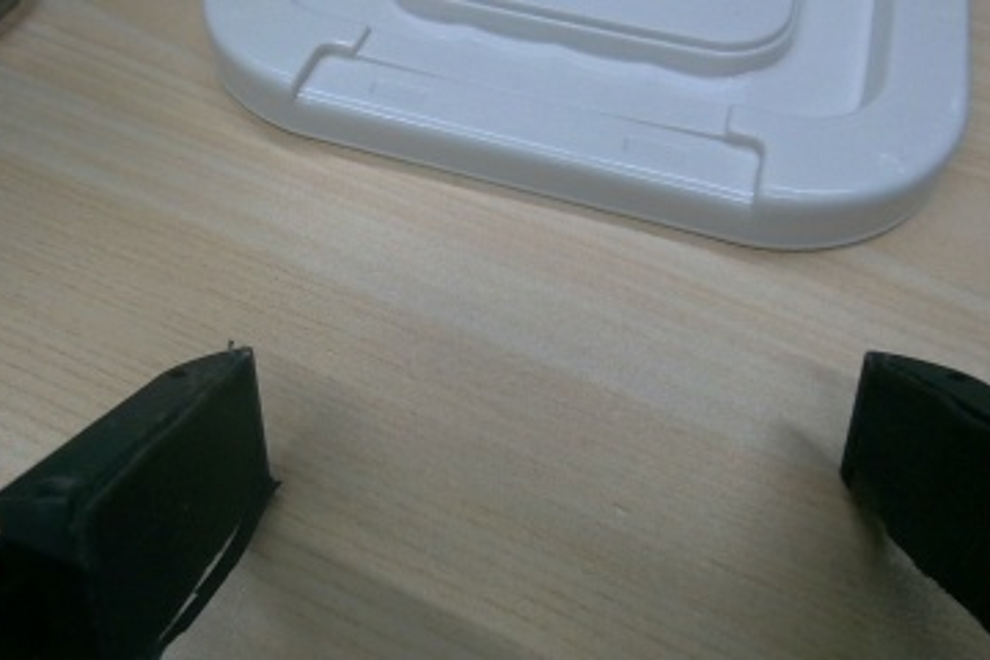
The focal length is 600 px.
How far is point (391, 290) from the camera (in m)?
0.11
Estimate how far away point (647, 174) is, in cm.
11.2
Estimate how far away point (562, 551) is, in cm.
9.1
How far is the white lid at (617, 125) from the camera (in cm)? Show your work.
Actual span ≈ 13.9 cm
Edge pixels: (276, 125), (963, 125)
Apparent span = 963 - 276 = 687 px
Distance from the camera = focal length · actual span / apparent span = 600 · 13.9 / 687 = 12.1 cm
